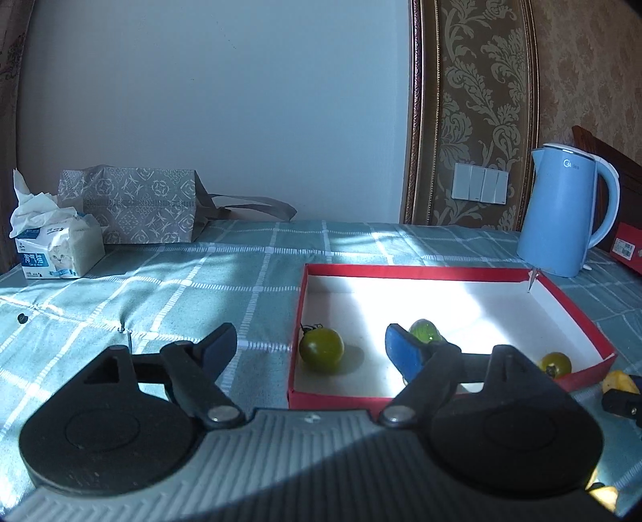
For the green tomato located at x=322, y=345 to get to the grey gift bag located at x=141, y=205, it must be dragged across the image to the left.
For the green tomato located at x=322, y=345 to get to the blue kettle located at x=556, y=240, it must be dragged across the image to the right.
Vertical direction of the tissue pack located at x=56, y=251 from the green tomato located at x=322, y=345 in the frame: up
If the robot picked up the blue kettle located at x=556, y=240, it would carry it to the tissue pack located at x=56, y=251 by moving it to the left in the frame.
depth from camera, the grey gift bag located at x=141, y=205 vs the green tomato located at x=322, y=345: farther
